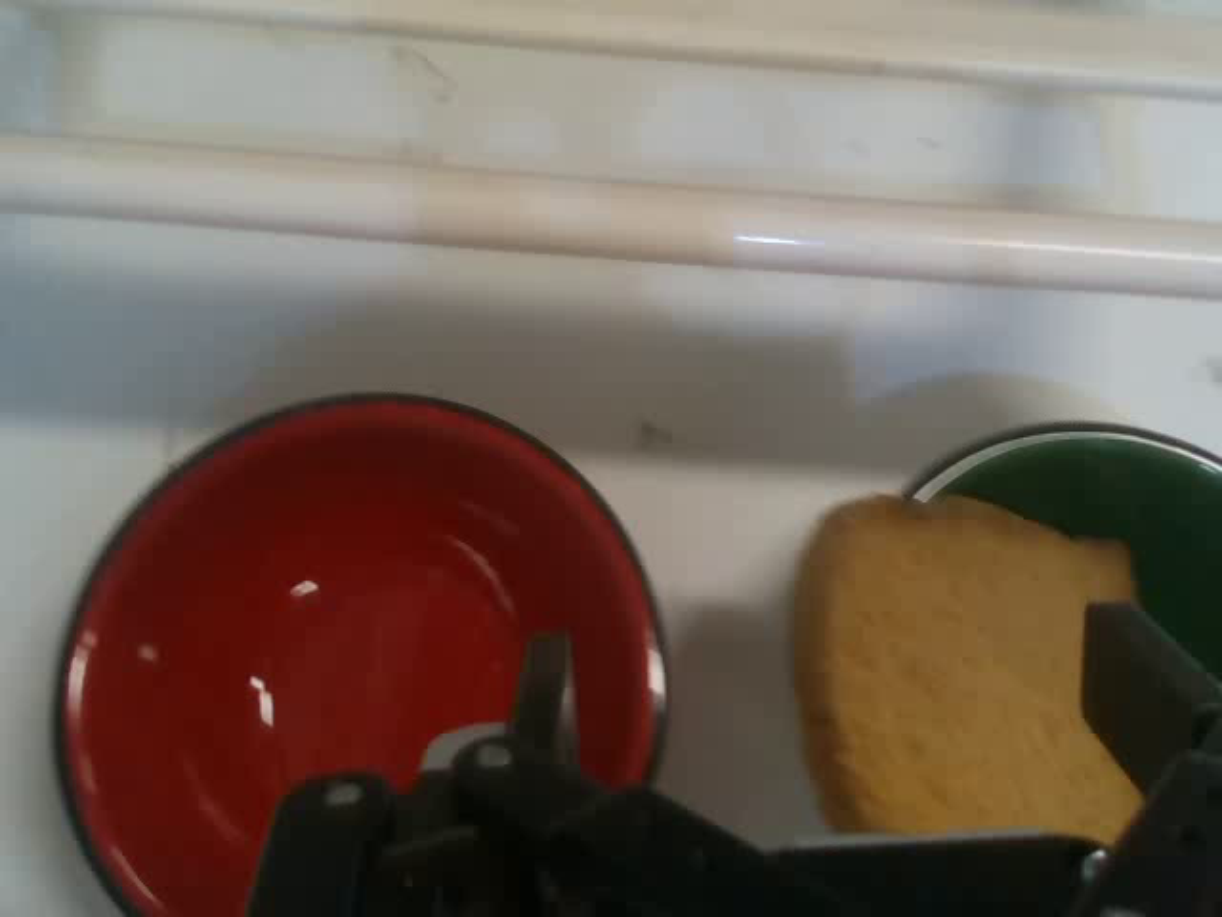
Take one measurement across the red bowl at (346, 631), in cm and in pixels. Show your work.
Real size ≈ 15.6 cm
Edges: (56, 734), (626, 536)
Size in the image = √((626 - 56)² + (734 - 536)²) = 603 px
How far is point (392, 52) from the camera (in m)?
0.43
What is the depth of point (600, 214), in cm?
27.5
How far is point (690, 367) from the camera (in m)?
0.39
